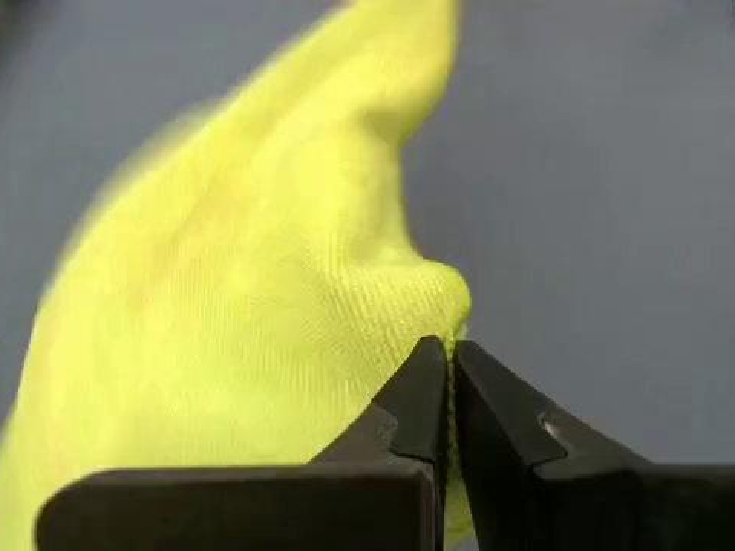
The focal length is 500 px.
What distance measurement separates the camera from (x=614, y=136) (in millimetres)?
409

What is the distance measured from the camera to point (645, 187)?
0.381m

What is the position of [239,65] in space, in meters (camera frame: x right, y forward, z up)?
(-0.113, 0.451, 0.188)

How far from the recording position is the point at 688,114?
0.422 metres

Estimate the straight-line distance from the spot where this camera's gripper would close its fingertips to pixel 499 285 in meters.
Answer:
0.243

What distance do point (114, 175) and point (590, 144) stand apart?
1.248 feet

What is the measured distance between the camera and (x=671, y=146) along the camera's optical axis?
1.323ft

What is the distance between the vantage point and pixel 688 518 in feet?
0.110

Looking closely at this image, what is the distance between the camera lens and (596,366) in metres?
0.310

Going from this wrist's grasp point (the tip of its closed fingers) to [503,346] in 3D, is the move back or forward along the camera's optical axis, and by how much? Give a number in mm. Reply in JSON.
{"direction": "forward", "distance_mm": 209}

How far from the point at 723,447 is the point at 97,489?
1.160 feet

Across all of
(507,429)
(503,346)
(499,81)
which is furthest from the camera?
(499,81)

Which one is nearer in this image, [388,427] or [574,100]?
[388,427]

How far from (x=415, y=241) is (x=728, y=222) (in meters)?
0.245

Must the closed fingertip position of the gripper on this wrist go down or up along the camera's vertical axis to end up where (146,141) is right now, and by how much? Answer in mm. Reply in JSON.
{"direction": "up", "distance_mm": 126}

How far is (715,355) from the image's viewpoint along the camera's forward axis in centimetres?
31.2

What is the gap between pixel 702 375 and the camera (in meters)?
0.306

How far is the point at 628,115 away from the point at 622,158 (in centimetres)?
5.4

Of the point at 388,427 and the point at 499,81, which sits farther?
the point at 499,81

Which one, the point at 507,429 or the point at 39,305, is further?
the point at 39,305

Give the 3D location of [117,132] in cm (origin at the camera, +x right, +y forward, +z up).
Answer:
(-20.0, 41.1, 11.5)

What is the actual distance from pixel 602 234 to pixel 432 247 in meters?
0.130

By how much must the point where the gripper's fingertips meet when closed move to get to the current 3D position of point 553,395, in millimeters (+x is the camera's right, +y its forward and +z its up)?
(99, 193, -55)

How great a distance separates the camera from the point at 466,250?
1.158ft

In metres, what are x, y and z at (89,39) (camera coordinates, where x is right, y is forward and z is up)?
(-0.252, 0.468, 0.215)

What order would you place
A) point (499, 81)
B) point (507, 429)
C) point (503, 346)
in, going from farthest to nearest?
point (499, 81)
point (503, 346)
point (507, 429)

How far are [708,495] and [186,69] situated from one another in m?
0.494
